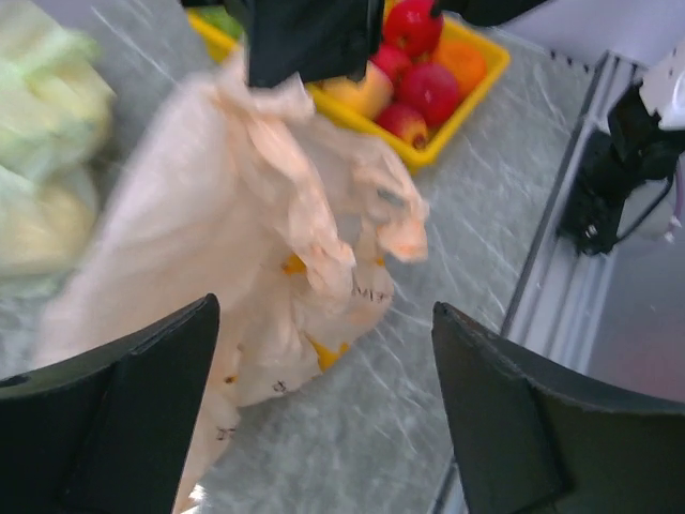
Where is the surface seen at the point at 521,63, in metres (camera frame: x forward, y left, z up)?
(0.655, -0.285, 0.309)

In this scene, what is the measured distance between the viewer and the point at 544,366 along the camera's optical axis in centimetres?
9.0

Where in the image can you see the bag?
(269, 225)

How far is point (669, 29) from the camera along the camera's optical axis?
24.69 inches

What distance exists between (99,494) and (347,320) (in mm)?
264

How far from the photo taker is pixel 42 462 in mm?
65

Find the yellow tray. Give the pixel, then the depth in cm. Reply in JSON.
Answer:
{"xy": [450, 133], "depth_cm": 49.3}

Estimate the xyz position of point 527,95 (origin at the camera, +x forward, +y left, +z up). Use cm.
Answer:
(62.4, -28.0, 24.6)

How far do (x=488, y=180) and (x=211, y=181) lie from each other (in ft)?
1.481

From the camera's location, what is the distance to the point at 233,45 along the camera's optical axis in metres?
0.519

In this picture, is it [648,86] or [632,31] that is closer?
[648,86]

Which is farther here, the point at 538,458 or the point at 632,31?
the point at 632,31

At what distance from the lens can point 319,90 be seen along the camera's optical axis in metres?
0.502

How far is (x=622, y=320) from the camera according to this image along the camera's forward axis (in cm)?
47.7

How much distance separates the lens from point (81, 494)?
0.250ft

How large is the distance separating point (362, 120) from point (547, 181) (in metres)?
0.267

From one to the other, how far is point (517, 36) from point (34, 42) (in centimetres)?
70.6

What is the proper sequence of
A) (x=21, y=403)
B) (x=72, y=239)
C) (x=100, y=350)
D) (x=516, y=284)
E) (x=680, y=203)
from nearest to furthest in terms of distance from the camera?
(x=21, y=403), (x=100, y=350), (x=72, y=239), (x=516, y=284), (x=680, y=203)

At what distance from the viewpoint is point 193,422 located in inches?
5.06
